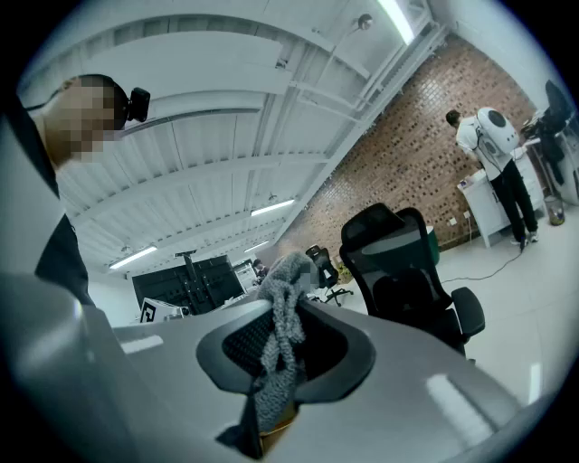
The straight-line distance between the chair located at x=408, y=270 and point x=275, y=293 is 0.8 metres.
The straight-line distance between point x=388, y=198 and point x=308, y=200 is 2.2 metres.
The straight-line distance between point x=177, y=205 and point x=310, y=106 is 2.7 metres.
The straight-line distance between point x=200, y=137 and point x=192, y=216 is 1.7 metres.
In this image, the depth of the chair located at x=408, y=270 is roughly 0.6 metres.
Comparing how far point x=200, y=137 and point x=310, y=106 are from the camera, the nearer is point x=200, y=137.
